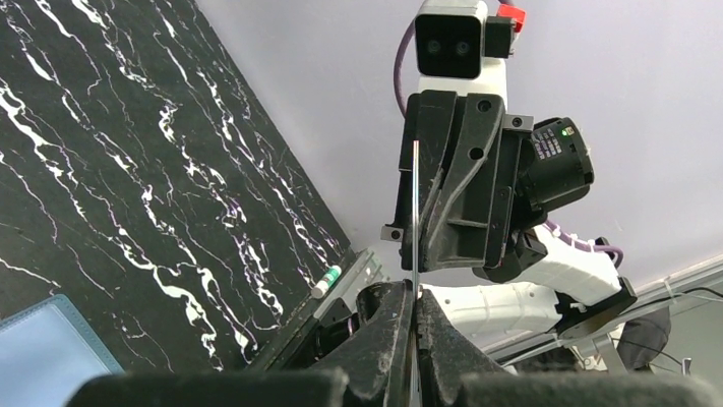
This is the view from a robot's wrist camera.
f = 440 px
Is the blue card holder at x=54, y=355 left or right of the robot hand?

Left

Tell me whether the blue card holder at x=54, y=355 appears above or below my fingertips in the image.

Below

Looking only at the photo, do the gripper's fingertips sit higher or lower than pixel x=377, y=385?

Higher

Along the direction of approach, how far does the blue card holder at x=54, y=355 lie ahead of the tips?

4.0 cm

